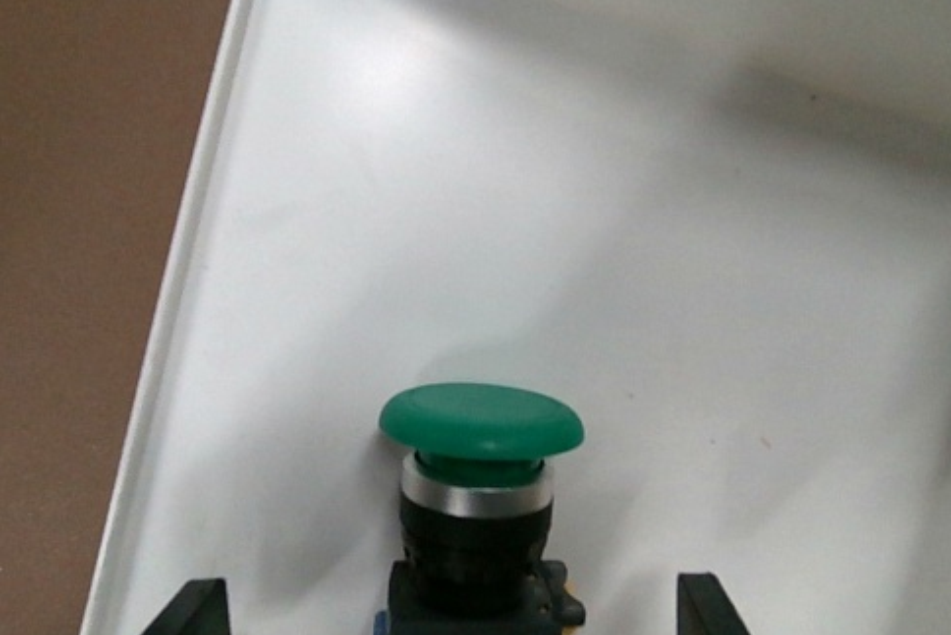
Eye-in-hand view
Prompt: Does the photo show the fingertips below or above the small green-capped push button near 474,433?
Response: Below

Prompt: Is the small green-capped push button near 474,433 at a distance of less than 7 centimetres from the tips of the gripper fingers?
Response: Yes

